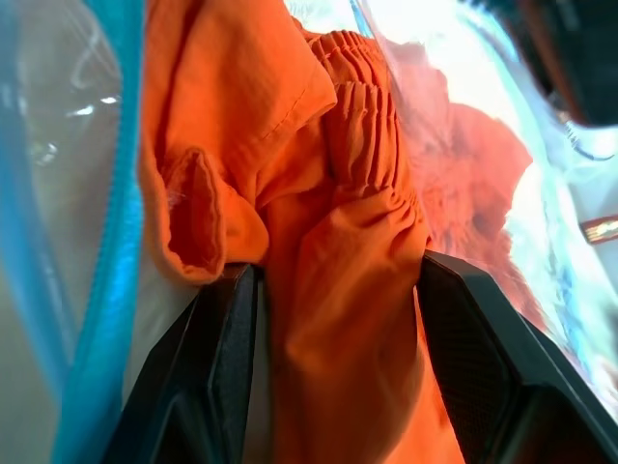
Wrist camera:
dist pixel (x=240, y=130) to pixel (x=280, y=262) (meters): 0.03
distance camera to pixel (x=435, y=342) (meters): 0.09
the orange cloth at (x=338, y=193) depth (from camera) (meters): 0.10
